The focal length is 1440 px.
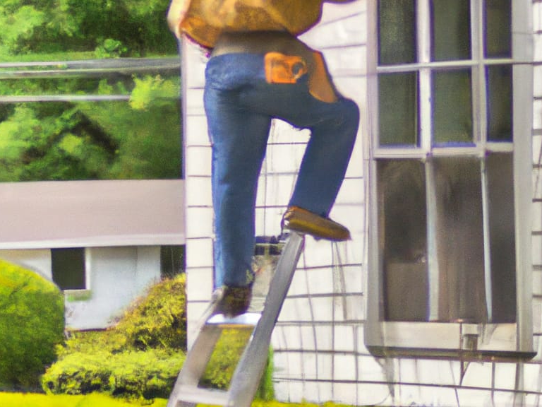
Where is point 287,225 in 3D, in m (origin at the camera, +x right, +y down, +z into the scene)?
(0.06, 0.08, 5.22)

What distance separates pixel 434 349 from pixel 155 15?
1.73 metres

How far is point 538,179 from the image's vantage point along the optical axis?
518 cm

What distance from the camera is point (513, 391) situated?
5.22 m

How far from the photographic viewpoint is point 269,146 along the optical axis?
5359mm

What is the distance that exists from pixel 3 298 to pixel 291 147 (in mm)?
1507

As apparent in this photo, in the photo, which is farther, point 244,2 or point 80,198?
point 80,198

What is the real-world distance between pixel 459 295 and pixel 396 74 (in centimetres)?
85

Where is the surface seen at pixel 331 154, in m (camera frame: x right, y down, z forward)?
(0.22, -0.18, 5.27)

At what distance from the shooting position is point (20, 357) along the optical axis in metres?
6.01

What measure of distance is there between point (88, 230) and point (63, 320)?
0.39 metres

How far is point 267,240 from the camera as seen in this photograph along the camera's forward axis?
17.6 ft

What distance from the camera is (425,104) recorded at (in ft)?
17.4

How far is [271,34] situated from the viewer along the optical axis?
198 inches

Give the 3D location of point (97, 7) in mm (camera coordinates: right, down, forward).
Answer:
(-705, -794, 5850)

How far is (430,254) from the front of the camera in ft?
17.5

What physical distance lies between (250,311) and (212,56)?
96cm

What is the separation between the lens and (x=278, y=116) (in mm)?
5137

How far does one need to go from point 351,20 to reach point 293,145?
51 cm
